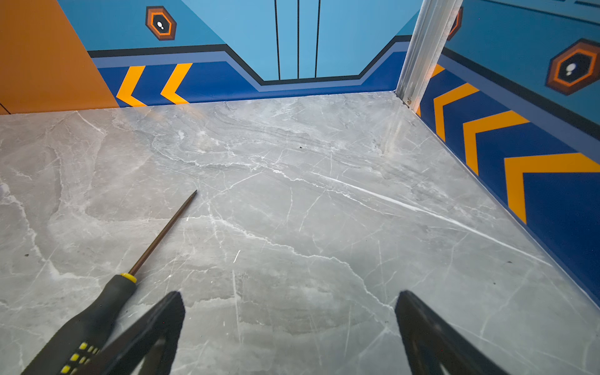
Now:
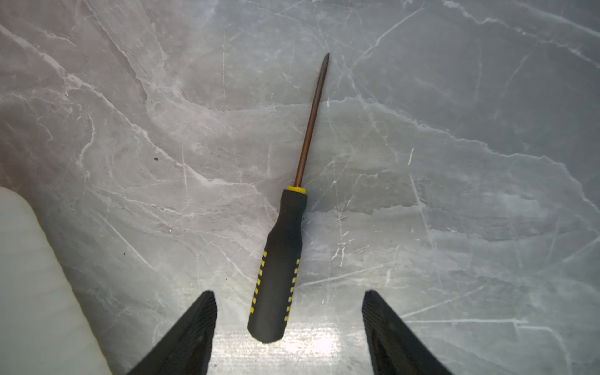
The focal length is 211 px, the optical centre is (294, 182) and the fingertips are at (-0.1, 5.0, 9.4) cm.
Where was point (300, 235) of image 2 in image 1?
[112, 328]
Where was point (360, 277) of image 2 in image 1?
out of view
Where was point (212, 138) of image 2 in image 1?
[87, 240]
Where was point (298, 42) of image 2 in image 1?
[182, 185]
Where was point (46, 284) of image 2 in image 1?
out of view
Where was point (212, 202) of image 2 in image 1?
[48, 295]
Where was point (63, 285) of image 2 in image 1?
out of view
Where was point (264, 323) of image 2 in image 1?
out of view
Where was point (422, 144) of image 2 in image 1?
[247, 247]
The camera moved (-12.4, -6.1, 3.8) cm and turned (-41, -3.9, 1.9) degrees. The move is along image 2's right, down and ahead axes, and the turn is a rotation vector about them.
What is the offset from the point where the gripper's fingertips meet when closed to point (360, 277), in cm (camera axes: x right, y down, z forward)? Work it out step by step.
Same point in image 1: out of view, so can't triangulate
Depth by eye ≈ 15.3 cm
Right of the camera ≈ 4.8 cm
Down from the camera ≈ 6.5 cm
Offset = (right, down, depth) − fingertips = (4.8, 6.5, 15.3) − (-0.1, 5.0, 9.4) = (4.9, 1.5, 5.9) cm
Is that point where the fingertips would close? no
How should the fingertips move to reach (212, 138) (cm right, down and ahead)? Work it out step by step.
Same point in image 1: (87, 240)
Lens distortion: small
With the camera's turn undone = (87, 240) rotated by (41, 3.9, -1.9) degrees = (102, 89)
Disparity in x = 102 − 212 = -110 px
Pixels from centre = 102 − 294 = -192 px
Depth = (focal length × move right − pixels from centre × move ahead) / disparity = (211 × (-12.4) − (-192) × 3.8) / (-110) = (-2616.4 − (-729.6)) / (-110) = -1886.8 / (-110) = 17.2 cm
Right of the camera ≈ -6.6 cm
Down from the camera ≈ -3.3 cm
Offset = (right, down, depth) − fingertips = (-6.6, -3.3, 17.2) − (-0.1, 5.0, 9.4) = (-6.5, -8.3, 7.8) cm
Is that point where the fingertips would close? no
